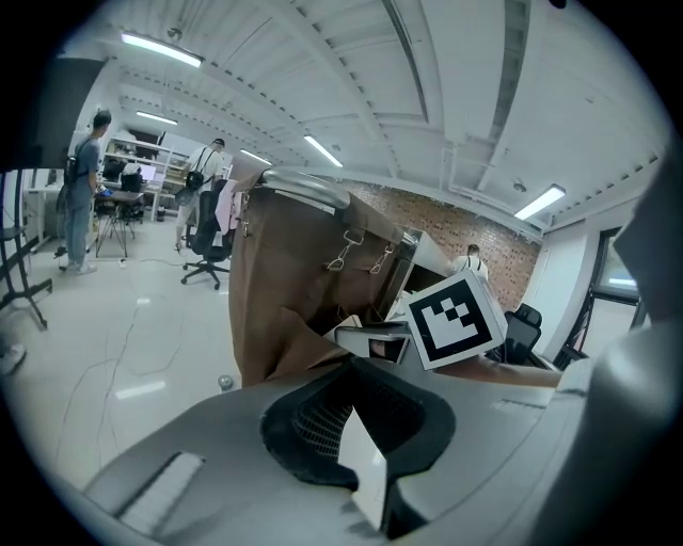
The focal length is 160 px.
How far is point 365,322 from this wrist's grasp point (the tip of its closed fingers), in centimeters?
27.2

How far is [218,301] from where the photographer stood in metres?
1.317

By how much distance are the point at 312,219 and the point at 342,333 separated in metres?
0.151

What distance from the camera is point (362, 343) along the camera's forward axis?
0.178m

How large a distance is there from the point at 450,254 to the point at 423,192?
1380mm

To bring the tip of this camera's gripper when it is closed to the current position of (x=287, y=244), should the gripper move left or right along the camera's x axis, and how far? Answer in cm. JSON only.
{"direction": "left", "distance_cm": 7.7}

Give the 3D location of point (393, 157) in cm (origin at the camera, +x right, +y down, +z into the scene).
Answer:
(96.1, -230.3, 268.4)

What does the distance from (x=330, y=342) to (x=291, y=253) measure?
0.137 meters

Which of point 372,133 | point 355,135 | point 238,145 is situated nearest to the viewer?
point 372,133

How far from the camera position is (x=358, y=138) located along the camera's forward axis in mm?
2495

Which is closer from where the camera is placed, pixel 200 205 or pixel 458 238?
pixel 200 205

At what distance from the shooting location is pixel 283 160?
171.34 inches

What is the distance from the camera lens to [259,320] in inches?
8.32

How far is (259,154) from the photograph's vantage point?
417.7 centimetres

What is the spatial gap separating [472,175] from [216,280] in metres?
4.004

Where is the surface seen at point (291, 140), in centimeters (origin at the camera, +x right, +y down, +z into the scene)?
(-129.1, -331.7, 319.4)

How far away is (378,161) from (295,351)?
394.0 centimetres

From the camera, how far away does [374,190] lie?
3.409 meters

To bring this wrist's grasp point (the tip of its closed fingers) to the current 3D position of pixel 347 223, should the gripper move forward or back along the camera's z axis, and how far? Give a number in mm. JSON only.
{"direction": "forward", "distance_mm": 77}

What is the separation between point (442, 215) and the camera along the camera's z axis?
282.1 centimetres

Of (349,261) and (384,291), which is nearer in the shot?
(349,261)

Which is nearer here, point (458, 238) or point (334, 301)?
point (334, 301)

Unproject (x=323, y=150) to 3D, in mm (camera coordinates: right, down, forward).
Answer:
(-402, -2445, 2715)

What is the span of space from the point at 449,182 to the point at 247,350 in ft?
10.949

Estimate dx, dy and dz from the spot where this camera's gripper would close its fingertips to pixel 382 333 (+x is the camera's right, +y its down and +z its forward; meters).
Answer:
(0.033, 0.010, 0.054)

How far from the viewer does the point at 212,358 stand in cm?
77.0

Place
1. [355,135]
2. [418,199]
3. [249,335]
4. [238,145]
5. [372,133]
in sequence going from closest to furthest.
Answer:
[249,335] → [372,133] → [355,135] → [418,199] → [238,145]
